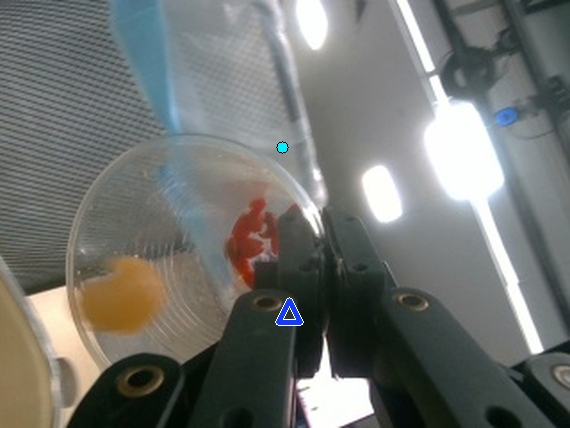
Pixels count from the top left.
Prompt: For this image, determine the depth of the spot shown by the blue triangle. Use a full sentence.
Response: In this image, the depth of the spot shown by the blue triangle is roughly 0.069 m.

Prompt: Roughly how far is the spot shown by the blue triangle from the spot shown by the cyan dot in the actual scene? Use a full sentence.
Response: The direct distance between the spot shown by the blue triangle and the spot shown by the cyan dot works out to 0.147 m.

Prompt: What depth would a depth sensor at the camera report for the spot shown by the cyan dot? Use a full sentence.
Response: The spot shown by the cyan dot appears at a camera distance of 0.207 m.

